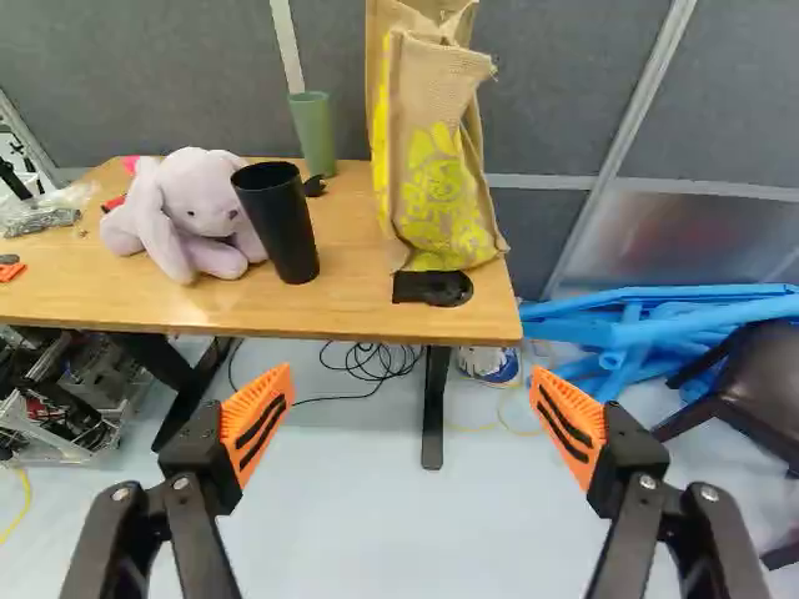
For a person facing the camera, which one is on their right, the lavender plush toy or the green cylinder located at (308,106)?
the lavender plush toy
Moving the lavender plush toy the least distance sideways to touch a side border, which border, right or left, would it touch?
left
